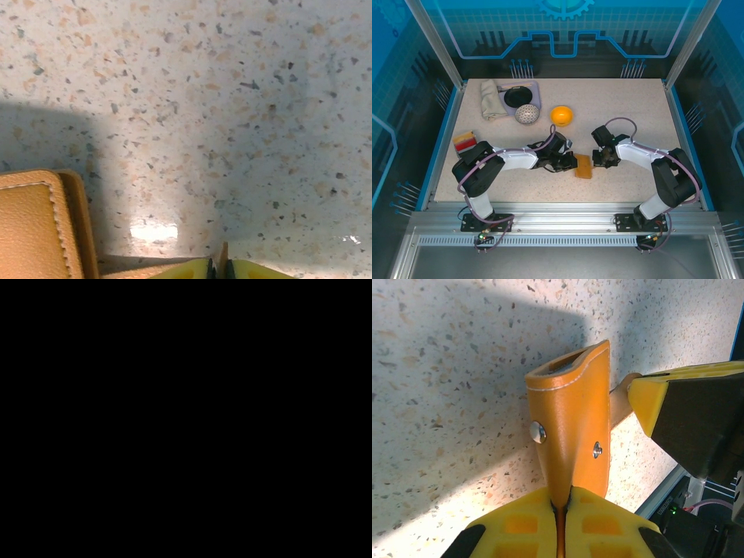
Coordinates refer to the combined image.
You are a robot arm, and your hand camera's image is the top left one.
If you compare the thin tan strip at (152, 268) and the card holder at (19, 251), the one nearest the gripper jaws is the thin tan strip.
